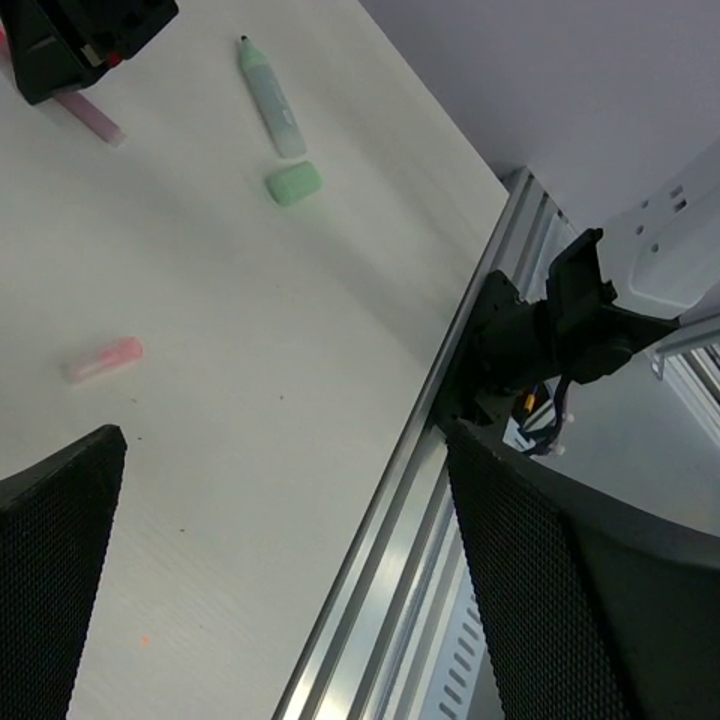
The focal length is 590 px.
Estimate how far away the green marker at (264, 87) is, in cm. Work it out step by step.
Physical span ≈ 10.3 cm
Edge pixels: (241, 37), (296, 156)
Span in pixels = sqrt((296 - 241)^2 + (156 - 37)^2) = 131 px
Distance = focal length * physical span / span in pixels = 590 * 10.3 / 131 = 46.4 cm
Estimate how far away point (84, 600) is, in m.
0.122
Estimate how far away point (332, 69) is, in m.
0.520
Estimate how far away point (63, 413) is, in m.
0.288
